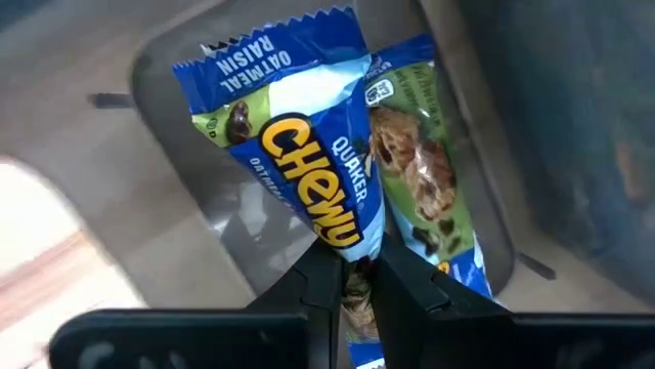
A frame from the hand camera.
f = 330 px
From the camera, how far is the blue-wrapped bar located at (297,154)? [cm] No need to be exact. About 7 cm.
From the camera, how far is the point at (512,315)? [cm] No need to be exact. About 4 cm.
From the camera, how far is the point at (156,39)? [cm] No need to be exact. About 13 cm.
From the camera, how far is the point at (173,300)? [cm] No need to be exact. About 15 cm.
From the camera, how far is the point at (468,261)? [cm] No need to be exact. About 13 cm.
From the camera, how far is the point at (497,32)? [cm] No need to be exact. About 13 cm.
